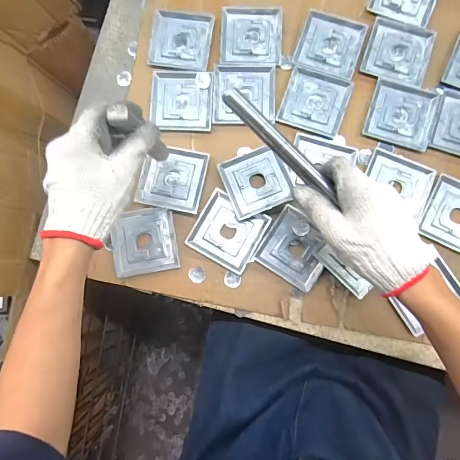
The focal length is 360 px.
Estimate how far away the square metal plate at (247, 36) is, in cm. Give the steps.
Endpoints: (220, 36), (282, 36)
True size ≈ 9.2 cm
Apparent size = 282 - 220 = 62 px
Distance = focal length × true size / apparent size = 360 × 9.2 / 62 = 53.4 cm
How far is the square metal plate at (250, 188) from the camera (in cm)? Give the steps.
Endpoints: (227, 194), (286, 170)
True size ≈ 9.0 cm
Apparent size = √((286 - 227)² + (194 - 170)²) = 64 px
Distance = focal length × true size / apparent size = 360 × 9.0 / 64 = 50.6 cm
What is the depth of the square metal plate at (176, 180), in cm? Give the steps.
Endpoints: (141, 171), (203, 185)
True size ≈ 9.1 cm
Apparent size = √((203 - 141)² + (185 - 171)²) = 64 px
Distance = focal length × true size / apparent size = 360 × 9.1 / 64 = 51.2 cm
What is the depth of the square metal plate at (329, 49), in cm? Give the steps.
Endpoints: (299, 35), (360, 54)
True size ≈ 9.5 cm
Apparent size = √((360 - 299)² + (54 - 35)²) = 64 px
Distance = focal length × true size / apparent size = 360 × 9.5 / 64 = 53.4 cm
